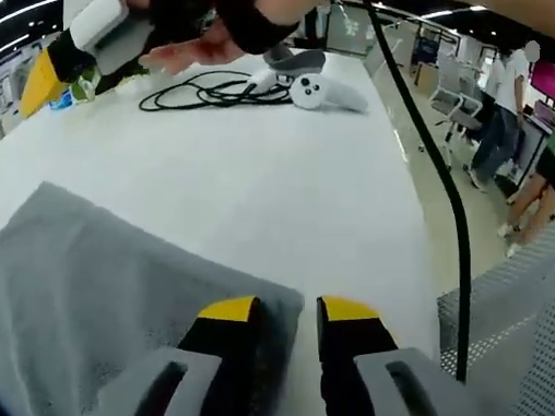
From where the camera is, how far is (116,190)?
190 mm

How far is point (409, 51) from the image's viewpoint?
14.156 ft

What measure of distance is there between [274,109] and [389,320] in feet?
1.08

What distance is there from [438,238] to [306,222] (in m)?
1.64

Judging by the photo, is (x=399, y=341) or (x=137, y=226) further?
(x=137, y=226)

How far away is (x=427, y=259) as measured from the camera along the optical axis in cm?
15.3

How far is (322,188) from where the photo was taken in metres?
0.21

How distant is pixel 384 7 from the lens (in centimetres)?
387.5

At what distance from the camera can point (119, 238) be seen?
5.95 inches

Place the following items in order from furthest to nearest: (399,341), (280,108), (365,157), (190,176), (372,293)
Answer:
1. (280,108)
2. (365,157)
3. (190,176)
4. (372,293)
5. (399,341)

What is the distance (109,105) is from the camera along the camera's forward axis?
38.3cm

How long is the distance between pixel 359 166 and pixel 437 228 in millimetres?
1616

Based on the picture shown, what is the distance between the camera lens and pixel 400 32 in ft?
13.49

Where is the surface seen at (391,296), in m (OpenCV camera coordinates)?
(0.074, 0.060, 0.133)

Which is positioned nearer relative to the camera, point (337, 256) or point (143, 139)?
point (337, 256)

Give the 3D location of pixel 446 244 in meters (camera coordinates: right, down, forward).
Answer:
(1.191, 0.281, 1.317)

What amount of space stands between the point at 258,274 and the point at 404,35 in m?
6.87

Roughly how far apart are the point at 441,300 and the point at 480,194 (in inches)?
101.16

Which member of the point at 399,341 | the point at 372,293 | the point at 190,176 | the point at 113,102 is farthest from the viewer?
the point at 113,102

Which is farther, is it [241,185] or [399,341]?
[241,185]

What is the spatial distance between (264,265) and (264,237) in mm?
24

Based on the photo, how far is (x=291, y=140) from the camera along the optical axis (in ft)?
0.90

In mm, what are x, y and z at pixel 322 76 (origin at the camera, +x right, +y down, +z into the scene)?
(75, -225, 348)
